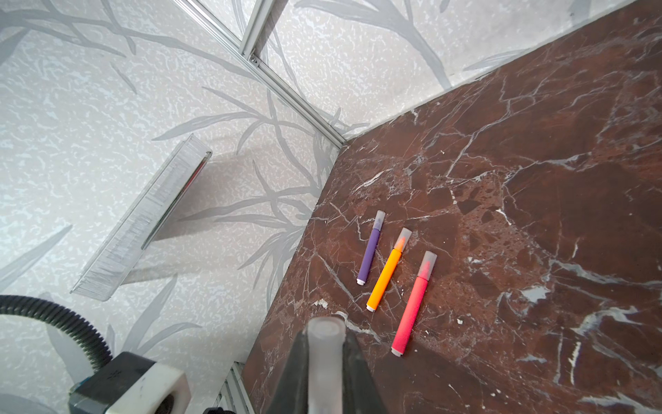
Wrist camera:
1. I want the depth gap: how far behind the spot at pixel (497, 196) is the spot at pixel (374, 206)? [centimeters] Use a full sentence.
Behind the spot at pixel (497, 196), at a greater camera distance, sits the spot at pixel (374, 206), by 19.3 centimeters.
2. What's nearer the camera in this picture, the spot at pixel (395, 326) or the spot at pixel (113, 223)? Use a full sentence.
Of the spot at pixel (395, 326) and the spot at pixel (113, 223), the camera is closer to the spot at pixel (395, 326).
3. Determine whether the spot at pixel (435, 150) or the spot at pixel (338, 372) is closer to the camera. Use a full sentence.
Weighing the spot at pixel (435, 150) against the spot at pixel (338, 372) for camera distance, the nearer is the spot at pixel (338, 372).
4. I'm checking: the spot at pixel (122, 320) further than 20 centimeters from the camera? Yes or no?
Yes.
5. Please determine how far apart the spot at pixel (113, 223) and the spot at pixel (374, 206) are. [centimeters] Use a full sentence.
Measured point to point, the spot at pixel (113, 223) and the spot at pixel (374, 206) are 59.2 centimeters apart.
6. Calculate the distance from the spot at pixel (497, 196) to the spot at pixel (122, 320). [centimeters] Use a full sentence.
Between the spot at pixel (497, 196) and the spot at pixel (122, 320), the distance is 77.1 centimeters.
